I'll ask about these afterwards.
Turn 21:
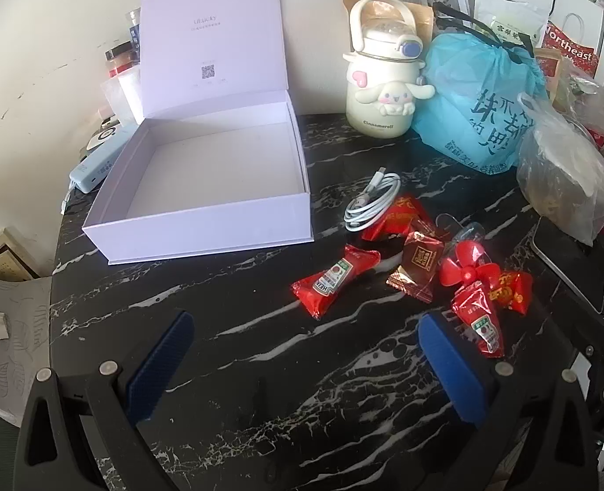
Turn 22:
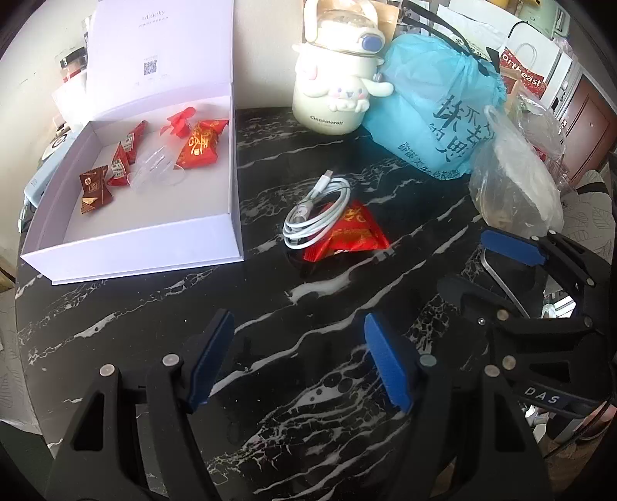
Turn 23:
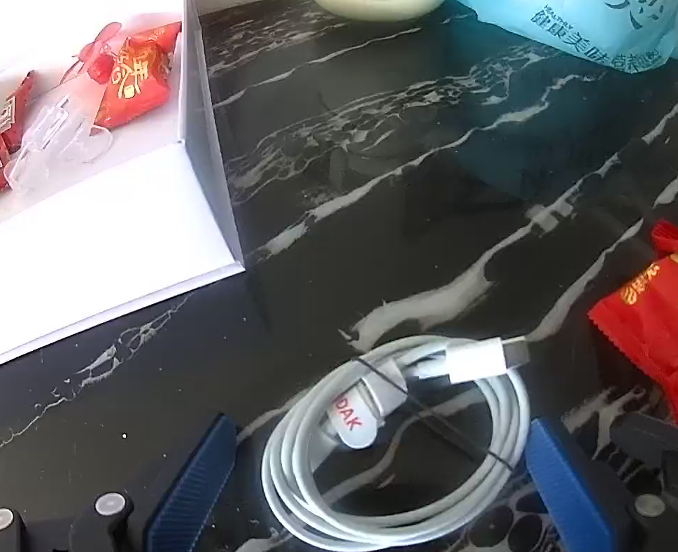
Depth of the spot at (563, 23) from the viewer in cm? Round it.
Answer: approximately 20 cm
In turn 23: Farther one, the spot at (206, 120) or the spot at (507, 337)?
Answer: the spot at (206, 120)
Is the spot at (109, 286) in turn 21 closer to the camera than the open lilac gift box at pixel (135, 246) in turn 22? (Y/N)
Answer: N
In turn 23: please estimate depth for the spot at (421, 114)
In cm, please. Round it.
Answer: approximately 19 cm
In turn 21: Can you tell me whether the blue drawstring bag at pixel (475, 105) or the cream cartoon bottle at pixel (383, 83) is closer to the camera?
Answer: the blue drawstring bag
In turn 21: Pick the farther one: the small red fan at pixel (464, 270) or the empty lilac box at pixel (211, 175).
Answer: the empty lilac box
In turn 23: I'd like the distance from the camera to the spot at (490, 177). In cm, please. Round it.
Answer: approximately 17 cm
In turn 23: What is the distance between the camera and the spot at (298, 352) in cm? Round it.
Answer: approximately 13 cm
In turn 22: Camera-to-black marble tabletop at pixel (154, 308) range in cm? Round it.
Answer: approximately 16 cm
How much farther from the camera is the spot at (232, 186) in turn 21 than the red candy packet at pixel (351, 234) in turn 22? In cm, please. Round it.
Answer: 12 cm
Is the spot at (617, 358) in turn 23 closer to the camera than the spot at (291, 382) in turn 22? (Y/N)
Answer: Y
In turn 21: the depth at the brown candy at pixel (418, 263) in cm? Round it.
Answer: approximately 21 cm
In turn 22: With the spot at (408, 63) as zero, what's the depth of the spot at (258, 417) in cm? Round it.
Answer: approximately -5 cm
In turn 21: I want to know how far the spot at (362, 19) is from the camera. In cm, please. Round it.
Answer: approximately 24 cm
